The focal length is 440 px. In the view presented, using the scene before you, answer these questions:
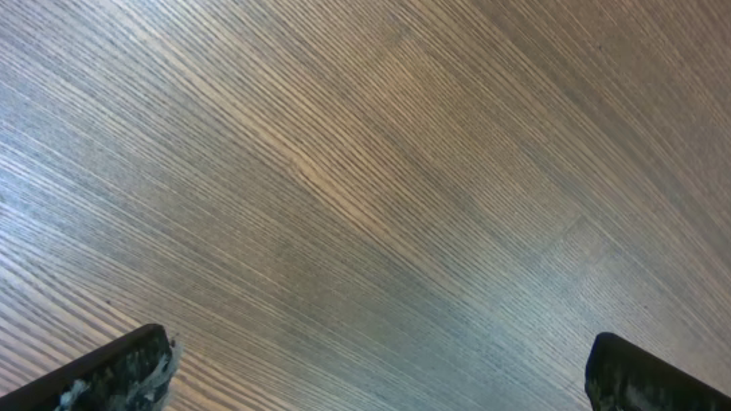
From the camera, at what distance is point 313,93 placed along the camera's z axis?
0.763ft

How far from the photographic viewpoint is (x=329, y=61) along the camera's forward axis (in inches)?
9.02

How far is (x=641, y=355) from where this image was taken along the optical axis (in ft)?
0.26

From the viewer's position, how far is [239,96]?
0.23 metres

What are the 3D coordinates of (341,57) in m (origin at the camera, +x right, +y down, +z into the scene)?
(-0.012, -0.078, 0.229)

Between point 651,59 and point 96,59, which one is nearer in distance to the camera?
point 96,59

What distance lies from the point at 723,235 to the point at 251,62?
34.4 centimetres

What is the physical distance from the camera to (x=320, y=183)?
247mm

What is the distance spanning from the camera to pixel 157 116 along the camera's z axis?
0.22 metres

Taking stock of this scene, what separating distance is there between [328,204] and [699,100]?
0.814 feet

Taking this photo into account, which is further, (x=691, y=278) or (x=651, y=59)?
(x=691, y=278)

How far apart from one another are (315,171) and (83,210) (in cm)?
12.1

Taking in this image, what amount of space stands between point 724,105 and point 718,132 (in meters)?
0.02

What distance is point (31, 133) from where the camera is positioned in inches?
8.58

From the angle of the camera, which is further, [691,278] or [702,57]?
[691,278]

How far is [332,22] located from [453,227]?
13.7cm

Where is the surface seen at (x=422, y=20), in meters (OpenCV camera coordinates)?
(0.031, -0.099, 0.230)

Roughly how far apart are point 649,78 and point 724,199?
11.5 cm

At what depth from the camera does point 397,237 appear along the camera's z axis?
26.5 cm

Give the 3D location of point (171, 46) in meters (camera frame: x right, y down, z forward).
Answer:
(-0.095, -0.078, 0.216)

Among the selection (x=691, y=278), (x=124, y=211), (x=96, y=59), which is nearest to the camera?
(x=96, y=59)

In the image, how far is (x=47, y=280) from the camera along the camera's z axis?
240 mm

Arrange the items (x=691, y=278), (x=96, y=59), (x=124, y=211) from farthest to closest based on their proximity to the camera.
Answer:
(x=691, y=278)
(x=124, y=211)
(x=96, y=59)
